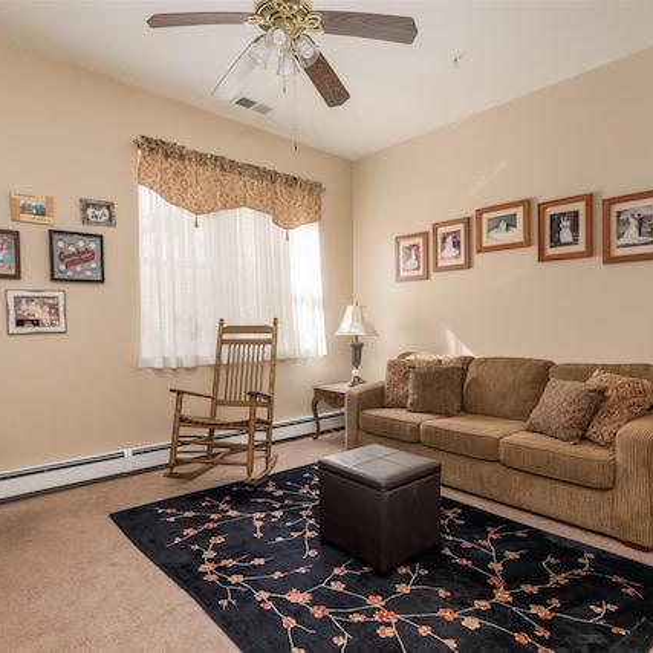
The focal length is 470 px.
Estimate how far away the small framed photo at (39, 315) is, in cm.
306.4
